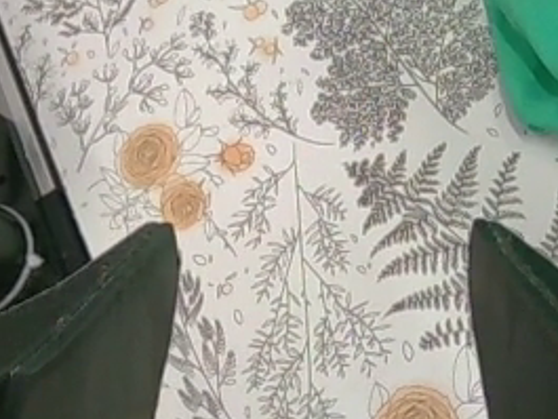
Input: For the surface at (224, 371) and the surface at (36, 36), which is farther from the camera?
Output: the surface at (36, 36)
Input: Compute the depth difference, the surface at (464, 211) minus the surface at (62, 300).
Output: 296 millimetres
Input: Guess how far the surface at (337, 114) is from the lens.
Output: 445 millimetres
